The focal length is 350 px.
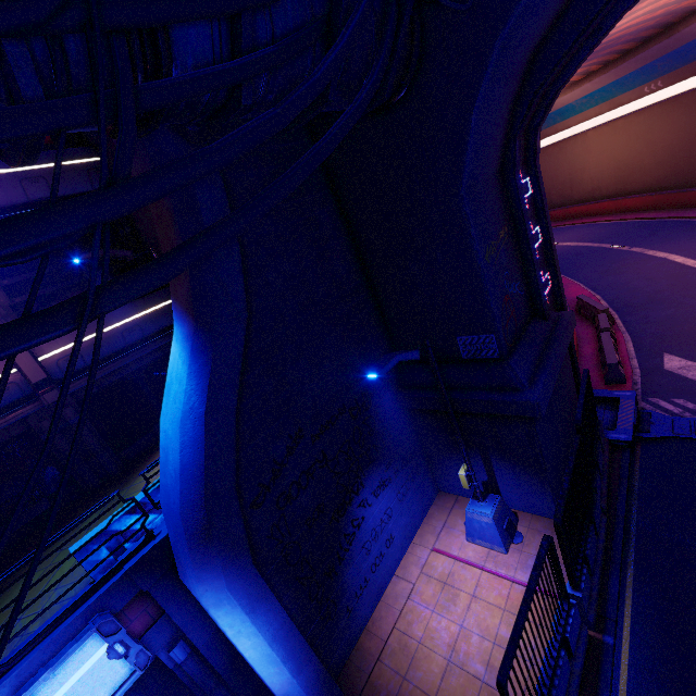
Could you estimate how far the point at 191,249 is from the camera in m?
2.67

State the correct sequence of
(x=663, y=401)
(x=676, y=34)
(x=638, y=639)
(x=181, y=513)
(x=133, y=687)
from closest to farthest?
(x=181, y=513)
(x=638, y=639)
(x=133, y=687)
(x=663, y=401)
(x=676, y=34)

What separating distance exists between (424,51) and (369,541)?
404 inches

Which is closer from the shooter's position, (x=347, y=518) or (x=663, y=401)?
(x=347, y=518)

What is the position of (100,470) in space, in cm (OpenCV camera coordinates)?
(-783, 387, 1102)

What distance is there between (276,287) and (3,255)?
5.35 meters

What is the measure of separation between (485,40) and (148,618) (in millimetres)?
11809

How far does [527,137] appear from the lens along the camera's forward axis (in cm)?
948

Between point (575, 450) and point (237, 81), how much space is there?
27.1 ft

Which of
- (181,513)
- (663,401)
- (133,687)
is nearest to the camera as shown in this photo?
(181,513)

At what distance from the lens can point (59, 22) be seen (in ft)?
7.16

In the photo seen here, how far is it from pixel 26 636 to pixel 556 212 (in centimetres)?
4660

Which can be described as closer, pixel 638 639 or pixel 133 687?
pixel 638 639

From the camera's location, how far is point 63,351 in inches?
390

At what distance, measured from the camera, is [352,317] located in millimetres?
8688

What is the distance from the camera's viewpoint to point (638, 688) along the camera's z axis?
5.96 m

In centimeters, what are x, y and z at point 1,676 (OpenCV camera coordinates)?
(-521, 495, 523)

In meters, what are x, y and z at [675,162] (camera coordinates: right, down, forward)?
(24.44, -13.82, 25.94)

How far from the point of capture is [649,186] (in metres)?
28.6

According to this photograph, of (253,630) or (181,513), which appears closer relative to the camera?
(181,513)

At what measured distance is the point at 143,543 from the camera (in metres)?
6.71

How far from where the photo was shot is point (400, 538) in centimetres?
957

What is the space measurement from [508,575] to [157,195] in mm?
9990
